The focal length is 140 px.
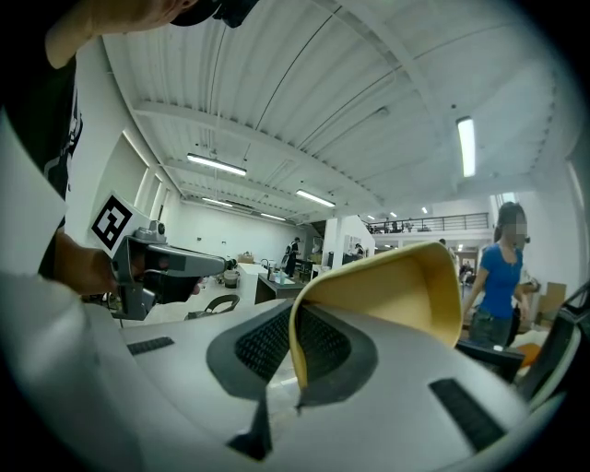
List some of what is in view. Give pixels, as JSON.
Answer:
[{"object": "tan container", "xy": [395, 296]}]

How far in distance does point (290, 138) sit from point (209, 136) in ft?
4.705

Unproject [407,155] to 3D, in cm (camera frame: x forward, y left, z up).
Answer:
(168.9, -173.8, 123.2)

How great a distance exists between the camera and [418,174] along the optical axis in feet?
6.659

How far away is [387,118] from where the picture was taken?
47.64 inches

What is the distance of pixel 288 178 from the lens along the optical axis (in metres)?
3.204

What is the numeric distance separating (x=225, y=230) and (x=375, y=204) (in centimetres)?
544.3

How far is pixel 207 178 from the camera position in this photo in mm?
3603

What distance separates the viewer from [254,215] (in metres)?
5.741

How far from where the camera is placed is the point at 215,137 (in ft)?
6.361

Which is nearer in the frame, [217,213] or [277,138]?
[277,138]

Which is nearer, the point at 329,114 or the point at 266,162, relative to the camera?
the point at 329,114

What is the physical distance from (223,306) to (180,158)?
343.9 centimetres

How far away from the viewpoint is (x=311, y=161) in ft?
7.476

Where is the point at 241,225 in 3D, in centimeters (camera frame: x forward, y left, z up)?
(558.4, 231.8, 33.4)

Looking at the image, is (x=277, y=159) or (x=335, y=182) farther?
(x=335, y=182)

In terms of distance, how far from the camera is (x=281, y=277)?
1749mm

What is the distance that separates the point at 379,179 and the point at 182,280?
3.277m
